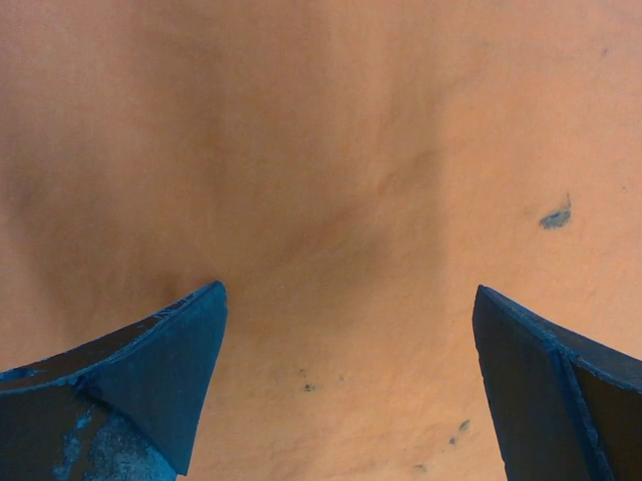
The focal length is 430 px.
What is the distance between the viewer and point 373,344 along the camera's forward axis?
18.5 cm

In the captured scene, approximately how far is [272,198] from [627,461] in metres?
0.124

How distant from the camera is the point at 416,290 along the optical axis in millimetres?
188

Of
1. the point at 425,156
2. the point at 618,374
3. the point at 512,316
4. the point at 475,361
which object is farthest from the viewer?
the point at 475,361

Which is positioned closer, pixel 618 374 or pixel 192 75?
pixel 618 374

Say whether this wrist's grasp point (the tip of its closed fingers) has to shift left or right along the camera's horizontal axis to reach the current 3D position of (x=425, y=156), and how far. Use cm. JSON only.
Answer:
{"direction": "right", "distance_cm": 3.4}

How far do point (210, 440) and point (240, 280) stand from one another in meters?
0.064

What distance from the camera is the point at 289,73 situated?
15.0 cm

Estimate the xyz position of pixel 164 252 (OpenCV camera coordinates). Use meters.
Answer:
(-0.052, 0.004, 0.147)

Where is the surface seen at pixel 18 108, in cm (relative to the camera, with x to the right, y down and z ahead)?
(-8.4, -3.7, 12.6)

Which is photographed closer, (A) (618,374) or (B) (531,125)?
(A) (618,374)

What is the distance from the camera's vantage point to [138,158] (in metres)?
0.139

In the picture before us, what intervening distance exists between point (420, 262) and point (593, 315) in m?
0.130

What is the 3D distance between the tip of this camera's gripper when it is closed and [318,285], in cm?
2.3

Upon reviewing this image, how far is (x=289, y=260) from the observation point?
163mm

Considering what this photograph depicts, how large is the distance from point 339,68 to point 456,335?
130 mm

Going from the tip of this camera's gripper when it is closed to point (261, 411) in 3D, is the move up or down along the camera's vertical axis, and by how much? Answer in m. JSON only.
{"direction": "down", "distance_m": 0.049}

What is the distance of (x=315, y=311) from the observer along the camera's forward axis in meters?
0.172

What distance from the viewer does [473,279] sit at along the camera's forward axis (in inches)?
7.82

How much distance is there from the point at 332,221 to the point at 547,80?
0.122m

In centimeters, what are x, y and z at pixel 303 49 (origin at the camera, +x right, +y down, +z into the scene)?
(-0.6, -6.6, 15.0)

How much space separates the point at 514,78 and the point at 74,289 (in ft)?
0.618

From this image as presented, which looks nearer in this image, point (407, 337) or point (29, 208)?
point (29, 208)

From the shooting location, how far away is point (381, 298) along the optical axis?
0.182m

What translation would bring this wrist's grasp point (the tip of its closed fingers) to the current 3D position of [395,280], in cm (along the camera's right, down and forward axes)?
(2.3, -0.2, 3.4)

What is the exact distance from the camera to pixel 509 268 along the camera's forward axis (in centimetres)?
20.6

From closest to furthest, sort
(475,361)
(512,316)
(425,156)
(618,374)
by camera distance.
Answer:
(618,374) → (512,316) → (425,156) → (475,361)
